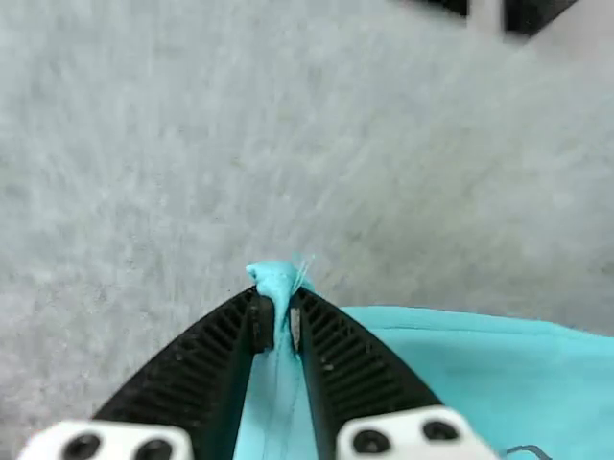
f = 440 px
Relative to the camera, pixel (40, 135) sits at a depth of 24.2cm.
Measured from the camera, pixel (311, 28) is 27.6cm away.
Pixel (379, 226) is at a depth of 25.6cm.
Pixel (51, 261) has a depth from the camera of 23.4cm.
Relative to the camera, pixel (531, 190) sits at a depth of 27.8cm.
